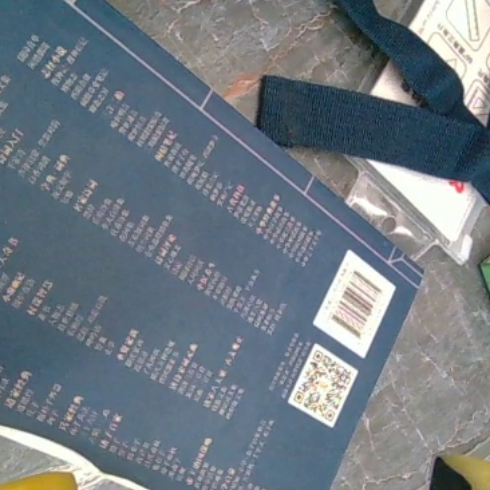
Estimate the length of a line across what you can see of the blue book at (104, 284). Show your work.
Physical size: about 12.3 cm
Edge pixels: (40, 436), (194, 76)
Size in pixels = sqrt((194 - 40)^2 + (436 - 76)^2) = 392 px
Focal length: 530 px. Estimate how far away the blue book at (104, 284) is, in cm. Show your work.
Distance from the camera = focal length * physical size / size in pixels = 530 * 12.3 / 392 = 16.6 cm
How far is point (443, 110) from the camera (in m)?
0.23
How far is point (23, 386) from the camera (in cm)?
15.0
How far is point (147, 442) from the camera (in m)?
0.17
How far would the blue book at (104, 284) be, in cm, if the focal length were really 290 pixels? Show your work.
Distance from the camera = focal length * physical size / size in pixels = 290 * 12.3 / 392 = 9.1 cm
